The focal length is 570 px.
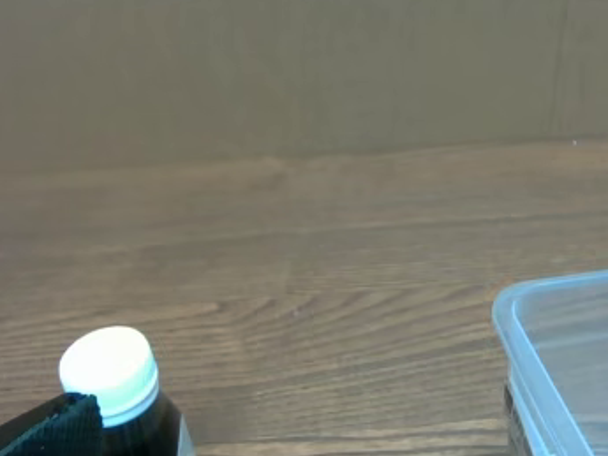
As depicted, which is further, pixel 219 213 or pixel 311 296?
pixel 219 213

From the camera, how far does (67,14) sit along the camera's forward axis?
0.57 m

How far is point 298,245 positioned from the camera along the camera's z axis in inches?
18.47

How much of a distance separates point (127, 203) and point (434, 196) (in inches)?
11.41

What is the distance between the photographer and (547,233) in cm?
44.4

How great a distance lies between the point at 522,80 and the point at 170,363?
0.44 metres

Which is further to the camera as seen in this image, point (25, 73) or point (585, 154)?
point (25, 73)

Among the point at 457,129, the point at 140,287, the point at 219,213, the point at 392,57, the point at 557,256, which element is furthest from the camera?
the point at 457,129

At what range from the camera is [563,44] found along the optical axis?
21.75 inches

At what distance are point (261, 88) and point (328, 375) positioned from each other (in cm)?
35.0

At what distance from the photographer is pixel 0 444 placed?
7.8 cm

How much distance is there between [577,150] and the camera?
1.872 feet

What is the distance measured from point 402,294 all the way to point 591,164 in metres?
0.28

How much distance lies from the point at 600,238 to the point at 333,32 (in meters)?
0.32

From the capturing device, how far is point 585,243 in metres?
0.42

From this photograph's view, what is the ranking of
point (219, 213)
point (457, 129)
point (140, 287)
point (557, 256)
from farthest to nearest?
point (457, 129) > point (219, 213) > point (140, 287) > point (557, 256)

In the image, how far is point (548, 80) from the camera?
0.57 metres

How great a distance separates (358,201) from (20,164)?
1.259 ft

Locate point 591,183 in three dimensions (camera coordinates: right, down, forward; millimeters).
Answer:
(269, -41, 507)

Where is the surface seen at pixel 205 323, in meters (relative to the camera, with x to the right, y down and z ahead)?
(-0.065, 0.064, 0.395)

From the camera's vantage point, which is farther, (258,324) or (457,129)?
(457,129)

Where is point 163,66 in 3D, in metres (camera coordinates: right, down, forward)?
(-0.138, -0.162, 0.589)

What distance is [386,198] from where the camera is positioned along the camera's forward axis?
0.52 m
